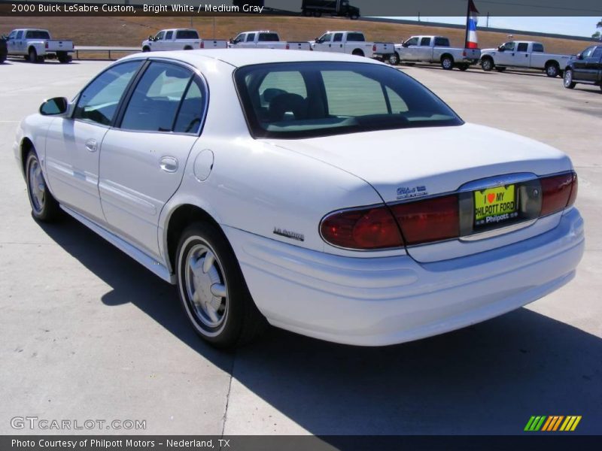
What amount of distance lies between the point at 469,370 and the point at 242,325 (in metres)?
1.25

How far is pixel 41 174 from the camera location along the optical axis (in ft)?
18.0

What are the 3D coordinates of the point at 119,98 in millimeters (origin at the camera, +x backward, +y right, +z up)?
(-4434, -1269, 891)

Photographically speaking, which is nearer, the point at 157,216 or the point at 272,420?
the point at 272,420

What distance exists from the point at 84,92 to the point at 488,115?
1086 centimetres

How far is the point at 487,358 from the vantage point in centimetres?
355

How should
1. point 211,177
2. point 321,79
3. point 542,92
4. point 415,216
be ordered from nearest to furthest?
point 415,216 → point 211,177 → point 321,79 → point 542,92

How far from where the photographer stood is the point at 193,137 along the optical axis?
356 centimetres

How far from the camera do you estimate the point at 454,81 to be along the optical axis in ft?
82.4

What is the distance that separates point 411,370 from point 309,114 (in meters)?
1.56

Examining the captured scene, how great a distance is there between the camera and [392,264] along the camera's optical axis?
2748 mm

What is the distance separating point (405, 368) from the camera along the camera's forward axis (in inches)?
135

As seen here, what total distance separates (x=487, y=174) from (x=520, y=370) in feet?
3.78

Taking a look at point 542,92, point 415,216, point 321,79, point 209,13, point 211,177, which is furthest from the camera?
point 209,13

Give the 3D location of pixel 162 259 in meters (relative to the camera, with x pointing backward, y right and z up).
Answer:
(-3.86, -0.84, -0.21)

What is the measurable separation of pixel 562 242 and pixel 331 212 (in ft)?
4.62

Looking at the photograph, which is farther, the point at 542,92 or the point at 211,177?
the point at 542,92

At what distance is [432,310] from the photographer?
2.80 m

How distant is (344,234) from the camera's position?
8.96 feet

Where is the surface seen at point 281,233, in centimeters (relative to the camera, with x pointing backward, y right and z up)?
(-291, -9, -4)

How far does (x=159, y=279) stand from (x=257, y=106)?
1727 millimetres

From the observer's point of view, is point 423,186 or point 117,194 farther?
point 117,194

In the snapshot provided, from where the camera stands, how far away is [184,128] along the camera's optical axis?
3.70 metres
